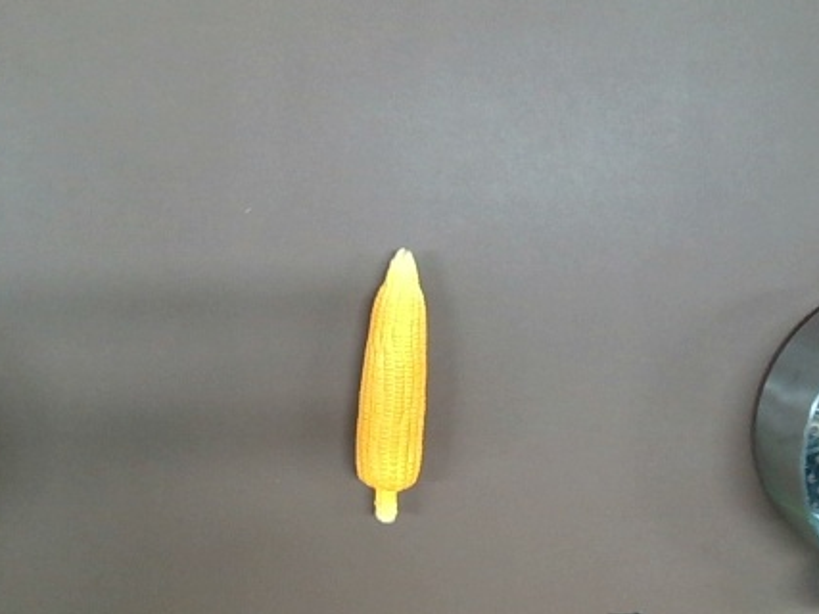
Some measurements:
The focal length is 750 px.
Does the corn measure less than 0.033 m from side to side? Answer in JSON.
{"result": false}
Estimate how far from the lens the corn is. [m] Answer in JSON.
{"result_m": 0.541}
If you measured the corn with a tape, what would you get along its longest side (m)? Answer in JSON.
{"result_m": 0.212}
